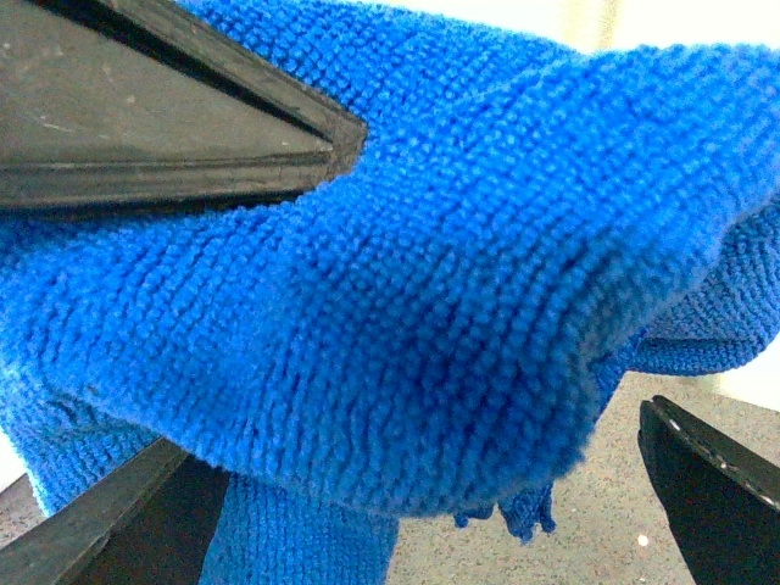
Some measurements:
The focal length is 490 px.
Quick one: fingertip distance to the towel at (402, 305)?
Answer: Approx. 4.5 centimetres.
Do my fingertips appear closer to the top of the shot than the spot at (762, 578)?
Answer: Yes.
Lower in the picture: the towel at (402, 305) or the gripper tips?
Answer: The gripper tips.
